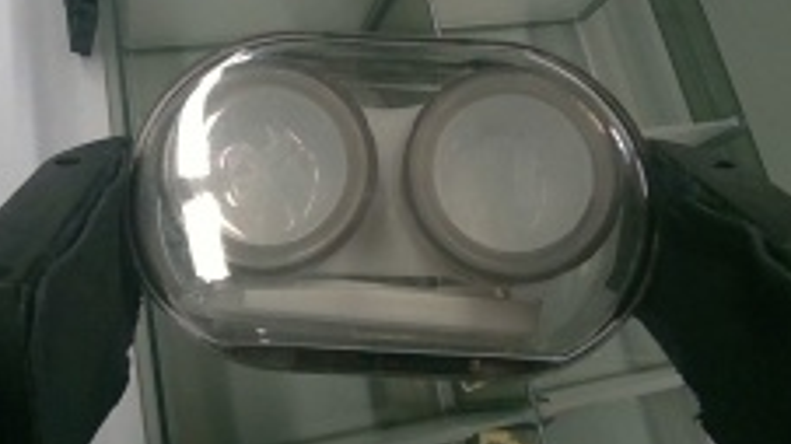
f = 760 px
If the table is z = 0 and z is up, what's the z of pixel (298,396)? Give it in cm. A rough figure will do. 0
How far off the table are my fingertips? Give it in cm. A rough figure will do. 7
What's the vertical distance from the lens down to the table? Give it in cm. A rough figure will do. 17
